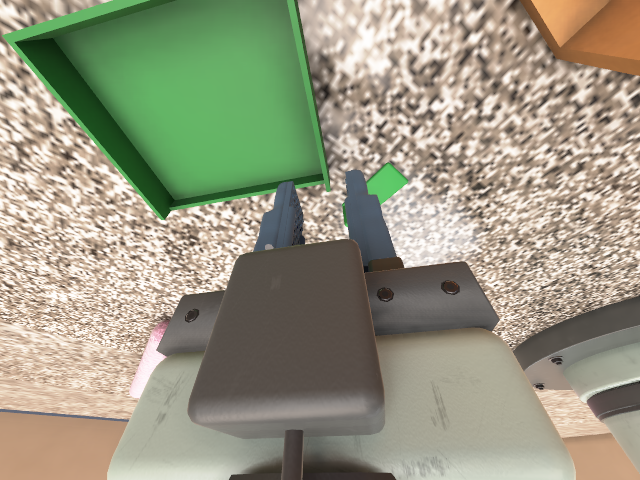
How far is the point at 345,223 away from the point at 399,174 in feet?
0.248

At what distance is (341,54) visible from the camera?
0.593 feet

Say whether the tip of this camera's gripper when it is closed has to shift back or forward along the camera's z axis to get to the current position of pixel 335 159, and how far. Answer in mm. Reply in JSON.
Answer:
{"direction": "forward", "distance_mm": 84}

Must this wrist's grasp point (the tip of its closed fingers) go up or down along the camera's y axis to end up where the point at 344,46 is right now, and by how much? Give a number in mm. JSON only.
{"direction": "up", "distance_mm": 115}

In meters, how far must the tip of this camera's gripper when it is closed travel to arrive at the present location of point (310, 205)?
0.125

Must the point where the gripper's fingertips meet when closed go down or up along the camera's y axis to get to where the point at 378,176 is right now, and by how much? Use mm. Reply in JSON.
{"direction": "up", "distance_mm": 37}

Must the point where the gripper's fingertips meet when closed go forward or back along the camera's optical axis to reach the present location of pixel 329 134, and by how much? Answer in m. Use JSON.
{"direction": "forward", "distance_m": 0.067}

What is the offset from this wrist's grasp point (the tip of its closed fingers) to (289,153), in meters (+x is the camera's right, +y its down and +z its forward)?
(-0.031, -0.054, 0.074)

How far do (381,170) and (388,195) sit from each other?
1.29 inches

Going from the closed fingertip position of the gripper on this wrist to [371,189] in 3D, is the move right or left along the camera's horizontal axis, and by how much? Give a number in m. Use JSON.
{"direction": "right", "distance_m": 0.054}

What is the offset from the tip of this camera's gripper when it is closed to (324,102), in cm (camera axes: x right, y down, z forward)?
(0.2, -8.8, 4.8)

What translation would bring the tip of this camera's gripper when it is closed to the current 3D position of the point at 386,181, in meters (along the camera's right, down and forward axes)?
(0.069, -0.032, 0.096)

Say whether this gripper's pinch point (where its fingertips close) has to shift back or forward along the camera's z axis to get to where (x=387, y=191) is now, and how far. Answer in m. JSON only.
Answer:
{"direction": "forward", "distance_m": 0.105}

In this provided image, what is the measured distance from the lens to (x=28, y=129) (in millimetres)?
217

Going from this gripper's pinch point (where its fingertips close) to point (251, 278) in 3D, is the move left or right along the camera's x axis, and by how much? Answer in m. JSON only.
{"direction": "left", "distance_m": 0.017}

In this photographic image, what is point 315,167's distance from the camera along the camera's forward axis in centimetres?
24.0

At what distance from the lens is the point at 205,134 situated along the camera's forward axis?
21.6 centimetres

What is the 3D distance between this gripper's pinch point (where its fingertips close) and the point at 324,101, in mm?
101

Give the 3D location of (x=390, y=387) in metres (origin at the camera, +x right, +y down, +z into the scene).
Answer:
(0.015, 0.032, 0.051)

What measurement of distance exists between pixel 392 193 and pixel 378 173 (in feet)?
0.102
